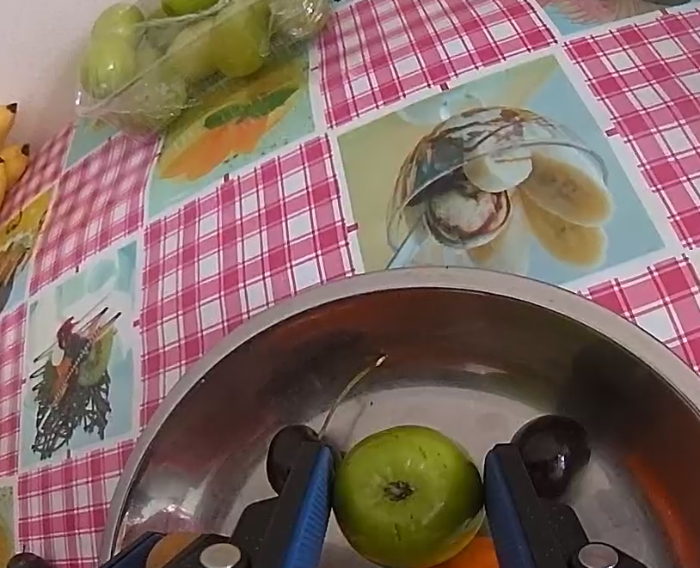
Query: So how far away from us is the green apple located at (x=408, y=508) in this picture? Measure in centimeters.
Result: It's about 10.5 centimeters away.
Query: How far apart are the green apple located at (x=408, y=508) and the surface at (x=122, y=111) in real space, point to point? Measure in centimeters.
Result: They're about 29.8 centimeters apart.
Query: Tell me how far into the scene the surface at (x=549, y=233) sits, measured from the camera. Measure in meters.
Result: 0.189 meters from the camera.
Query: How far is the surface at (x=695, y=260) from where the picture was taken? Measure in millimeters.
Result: The depth is 158 millimeters.
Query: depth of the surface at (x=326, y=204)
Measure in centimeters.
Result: It's roughly 24.1 centimeters from the lens.
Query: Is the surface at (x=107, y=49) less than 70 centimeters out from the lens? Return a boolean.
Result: True
